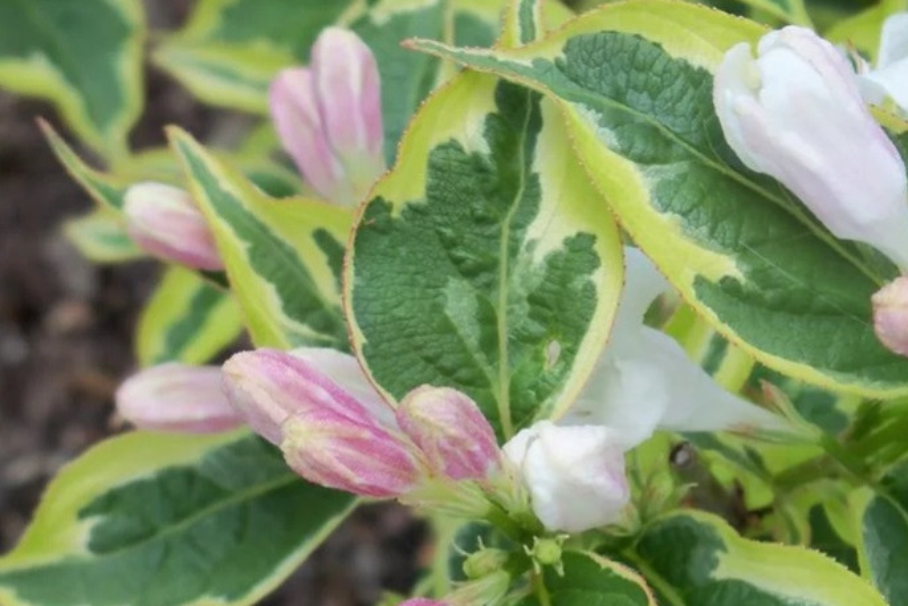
- What size is the pink flower bud located at (333, 116) along its longest edge, in centimeters? Roughly is fine.
- 3cm
- Out of the pink flower bud located at (333, 116) and the white tubular flower located at (819, 142), which one is the farther away?
- The pink flower bud
